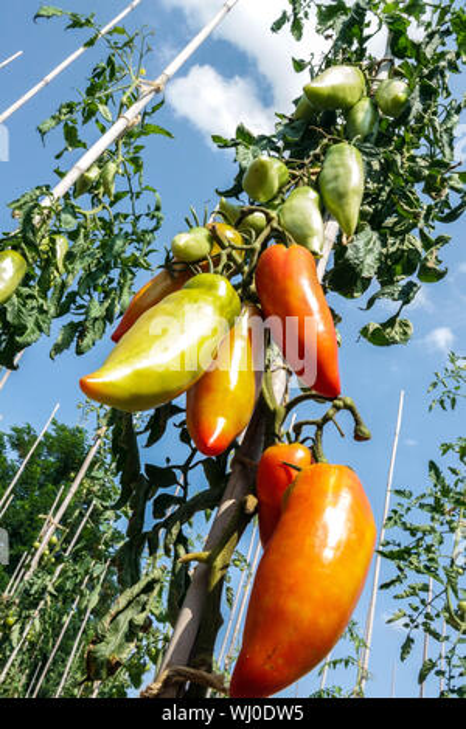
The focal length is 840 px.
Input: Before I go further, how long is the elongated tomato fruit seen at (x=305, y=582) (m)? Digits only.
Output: 0.132
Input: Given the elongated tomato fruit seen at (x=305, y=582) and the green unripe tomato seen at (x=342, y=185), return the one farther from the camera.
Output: green unripe tomato
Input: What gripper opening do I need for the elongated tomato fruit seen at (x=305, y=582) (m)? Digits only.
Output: 0.055
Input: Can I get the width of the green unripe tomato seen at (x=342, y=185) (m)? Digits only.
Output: 0.035
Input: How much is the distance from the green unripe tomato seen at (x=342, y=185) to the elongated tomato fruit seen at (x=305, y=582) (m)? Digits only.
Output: 0.344
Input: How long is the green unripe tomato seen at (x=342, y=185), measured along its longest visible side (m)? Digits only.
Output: 0.074
